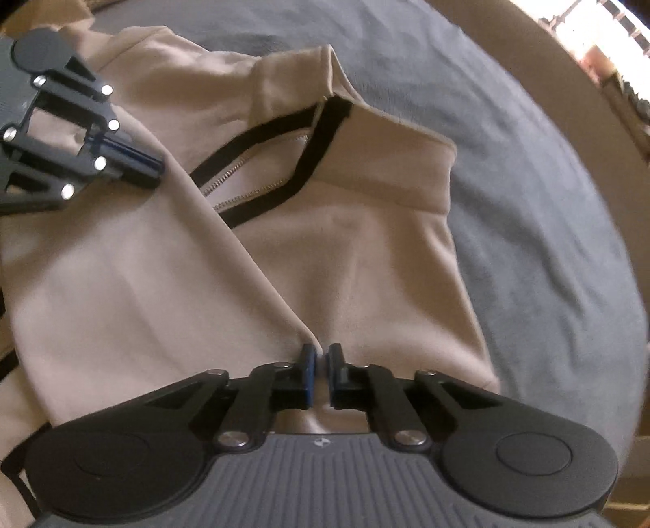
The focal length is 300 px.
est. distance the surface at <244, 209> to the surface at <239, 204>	0.5 centimetres
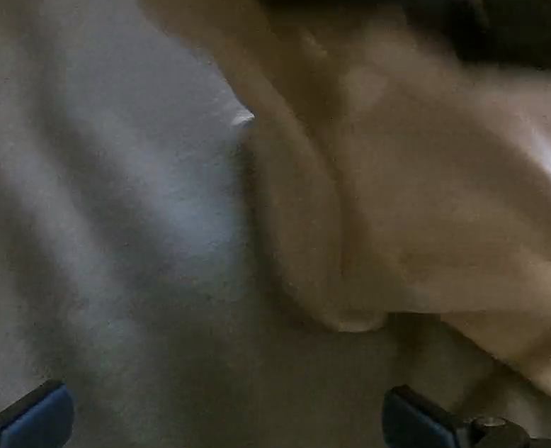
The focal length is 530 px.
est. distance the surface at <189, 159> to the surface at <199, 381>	8.0 centimetres
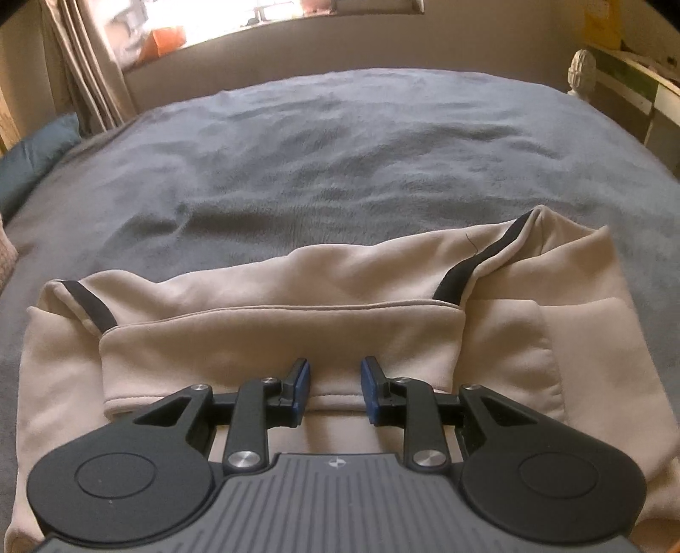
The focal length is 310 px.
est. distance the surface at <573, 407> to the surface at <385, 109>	42.1 centimetres
